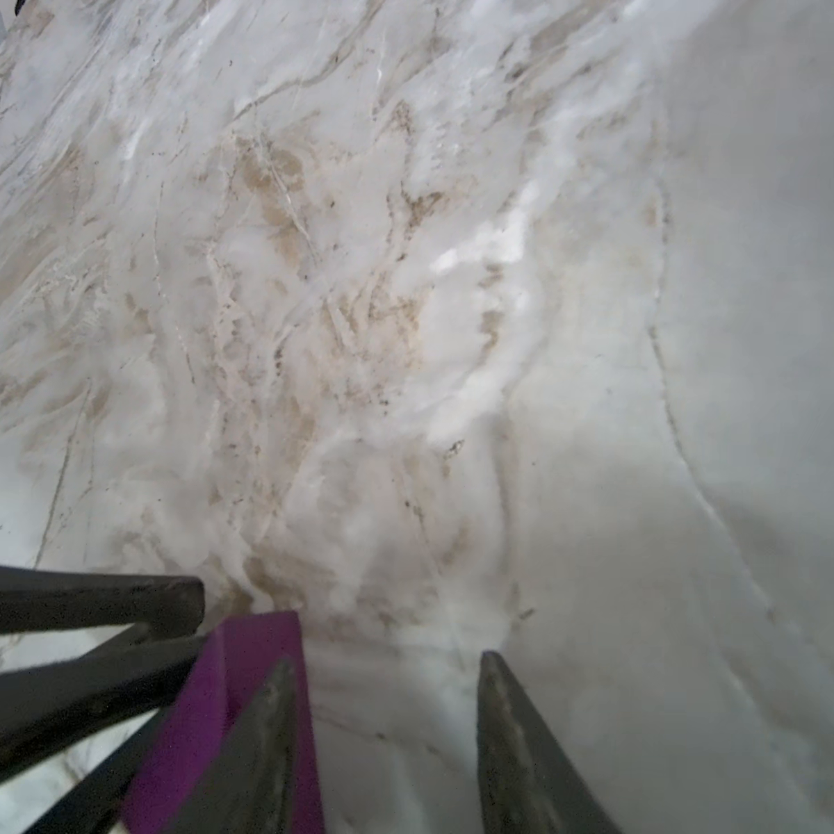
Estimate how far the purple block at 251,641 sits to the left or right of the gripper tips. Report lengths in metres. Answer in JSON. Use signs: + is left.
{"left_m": 0.031}
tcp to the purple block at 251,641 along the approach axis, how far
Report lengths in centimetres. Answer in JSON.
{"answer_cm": 0.9}
